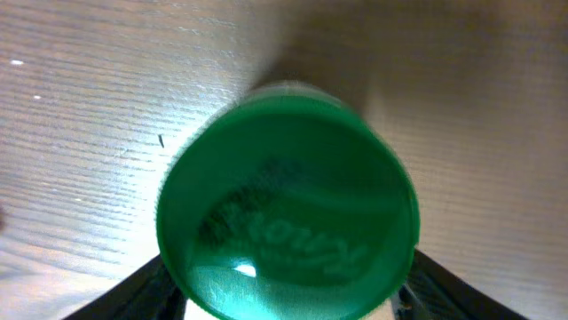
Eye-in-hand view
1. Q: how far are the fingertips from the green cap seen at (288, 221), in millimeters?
32 millimeters
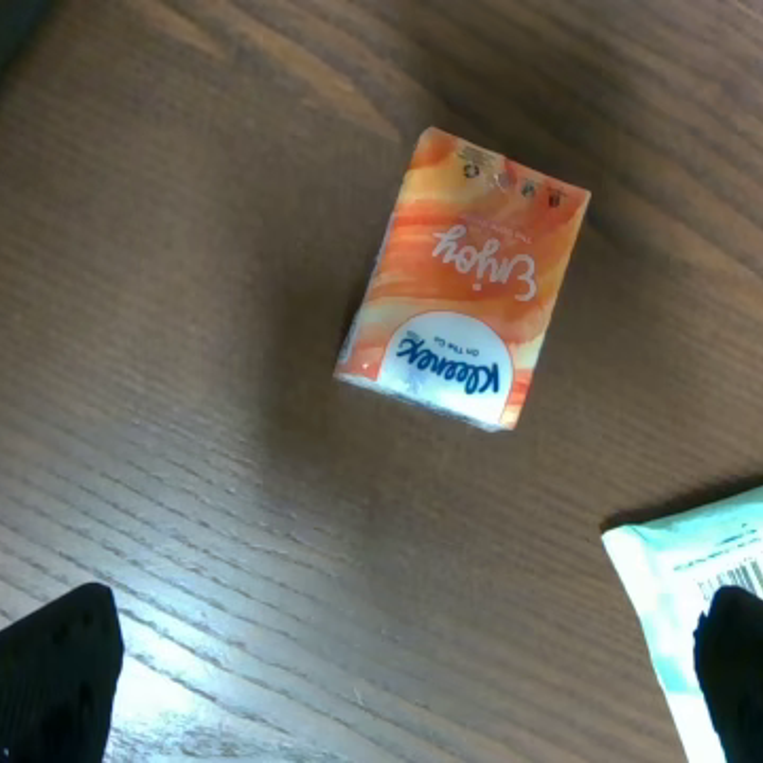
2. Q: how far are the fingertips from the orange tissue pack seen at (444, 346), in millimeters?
105 millimeters
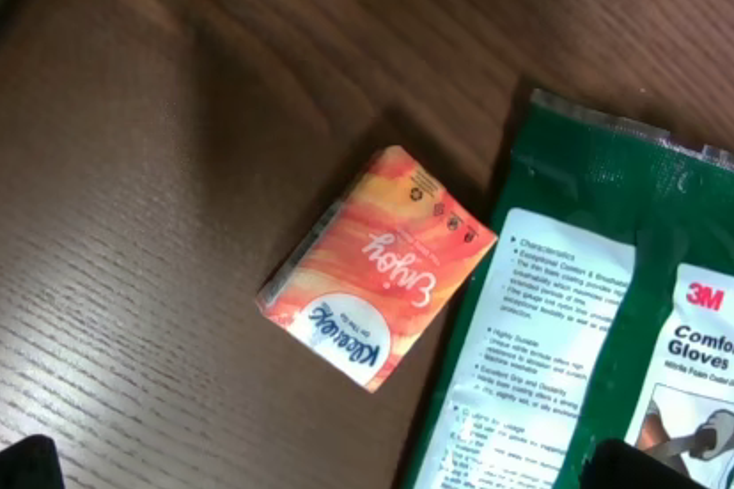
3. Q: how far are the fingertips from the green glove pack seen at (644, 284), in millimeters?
178 millimeters
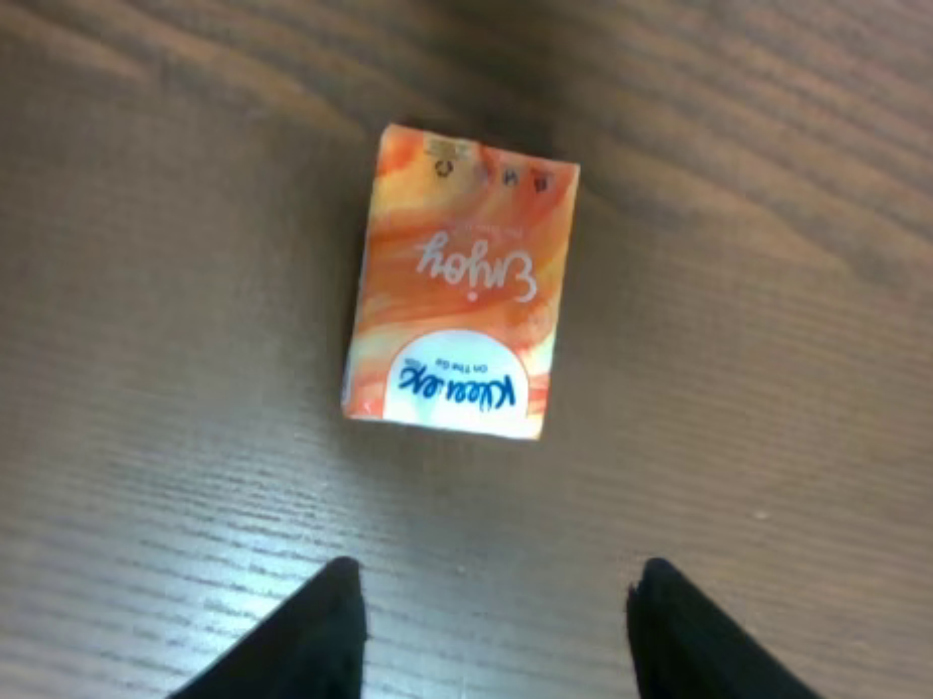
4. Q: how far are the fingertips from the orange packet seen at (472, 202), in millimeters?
104 millimeters
